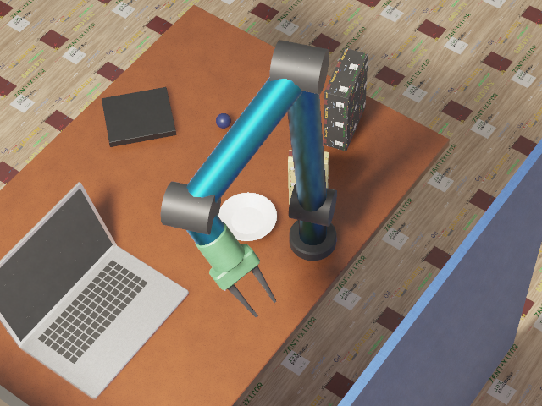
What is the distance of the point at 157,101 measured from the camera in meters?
3.213

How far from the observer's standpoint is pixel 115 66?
4360 millimetres

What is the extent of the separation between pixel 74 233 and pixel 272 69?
0.801m

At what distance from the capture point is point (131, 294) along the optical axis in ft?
9.464

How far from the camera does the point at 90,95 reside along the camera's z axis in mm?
4286

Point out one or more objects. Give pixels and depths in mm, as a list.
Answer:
- laptop (81, 296): 2886 mm
- box (138, 117): 3184 mm

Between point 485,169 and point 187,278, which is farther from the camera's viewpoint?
point 485,169

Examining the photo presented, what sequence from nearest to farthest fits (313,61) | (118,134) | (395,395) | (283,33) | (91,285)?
(313,61)
(395,395)
(91,285)
(118,134)
(283,33)

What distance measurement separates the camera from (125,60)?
4.375 meters

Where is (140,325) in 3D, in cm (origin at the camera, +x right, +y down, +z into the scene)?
(-30.1, 28.2, 283.8)

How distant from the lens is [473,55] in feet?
14.254

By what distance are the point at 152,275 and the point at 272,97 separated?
77.6 centimetres

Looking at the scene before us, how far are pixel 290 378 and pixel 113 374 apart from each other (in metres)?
0.969

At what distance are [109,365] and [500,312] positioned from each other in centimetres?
107.2

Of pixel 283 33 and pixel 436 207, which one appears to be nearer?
pixel 436 207

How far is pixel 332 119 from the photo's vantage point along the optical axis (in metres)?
3.044

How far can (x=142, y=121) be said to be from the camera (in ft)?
10.418

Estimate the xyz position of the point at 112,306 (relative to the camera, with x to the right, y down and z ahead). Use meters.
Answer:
(-0.370, 0.241, 2.867)
